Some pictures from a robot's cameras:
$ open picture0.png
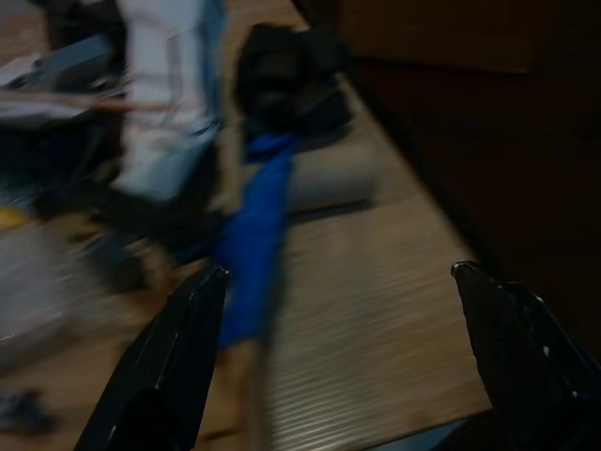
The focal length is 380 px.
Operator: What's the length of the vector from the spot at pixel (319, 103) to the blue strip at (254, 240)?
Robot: 147 millimeters
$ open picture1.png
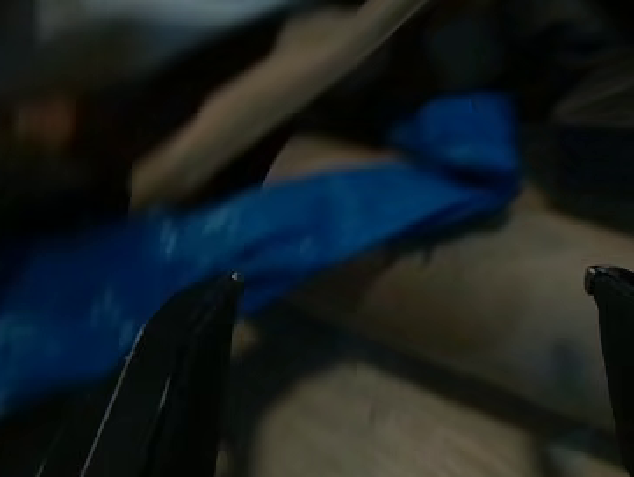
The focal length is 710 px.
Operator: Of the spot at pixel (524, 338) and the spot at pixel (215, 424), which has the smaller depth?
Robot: the spot at pixel (215, 424)
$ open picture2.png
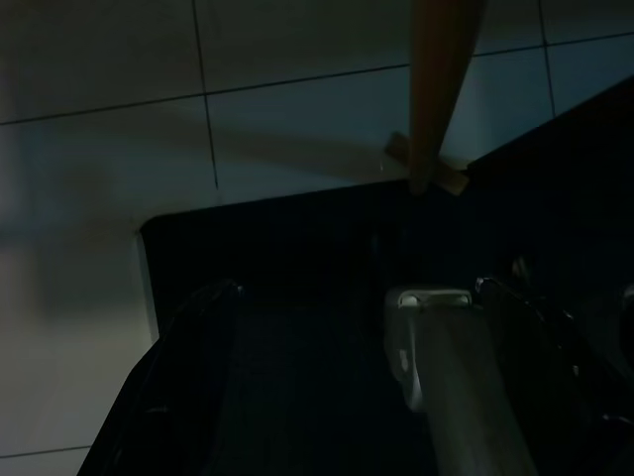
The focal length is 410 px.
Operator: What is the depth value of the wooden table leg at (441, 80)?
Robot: 301 millimeters
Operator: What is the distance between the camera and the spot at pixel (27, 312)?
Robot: 664 millimeters
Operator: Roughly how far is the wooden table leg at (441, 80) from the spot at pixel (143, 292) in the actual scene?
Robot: 578 millimeters
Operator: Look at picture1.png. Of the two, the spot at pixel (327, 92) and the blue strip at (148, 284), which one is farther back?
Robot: the spot at pixel (327, 92)
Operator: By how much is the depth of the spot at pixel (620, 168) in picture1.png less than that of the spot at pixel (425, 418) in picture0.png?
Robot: 57 millimeters
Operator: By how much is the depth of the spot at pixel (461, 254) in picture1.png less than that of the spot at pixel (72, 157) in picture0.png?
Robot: 149 millimeters
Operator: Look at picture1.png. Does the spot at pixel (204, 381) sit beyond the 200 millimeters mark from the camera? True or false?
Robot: false
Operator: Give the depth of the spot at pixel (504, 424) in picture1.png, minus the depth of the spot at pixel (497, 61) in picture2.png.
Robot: -527 millimeters
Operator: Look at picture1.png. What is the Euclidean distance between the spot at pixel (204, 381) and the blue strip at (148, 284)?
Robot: 28 millimeters
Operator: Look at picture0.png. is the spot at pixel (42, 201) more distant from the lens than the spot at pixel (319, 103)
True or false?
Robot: false
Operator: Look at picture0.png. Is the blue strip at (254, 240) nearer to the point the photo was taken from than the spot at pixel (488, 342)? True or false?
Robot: false
